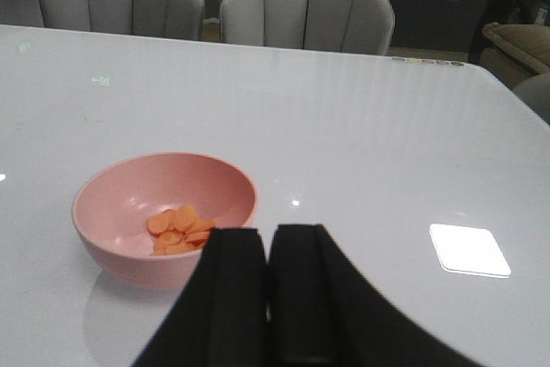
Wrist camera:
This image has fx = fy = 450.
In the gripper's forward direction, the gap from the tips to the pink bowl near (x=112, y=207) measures 8.7 inches.
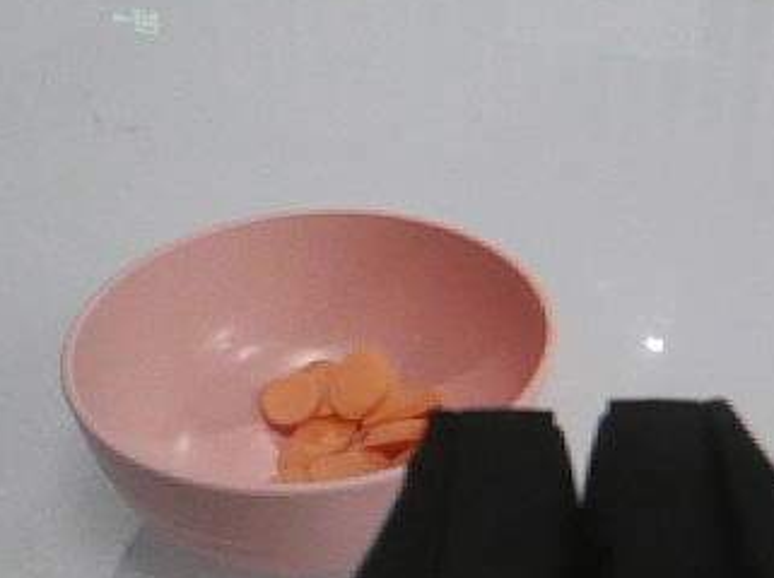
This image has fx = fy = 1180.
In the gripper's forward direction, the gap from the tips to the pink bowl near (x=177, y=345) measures 8.9 inches.
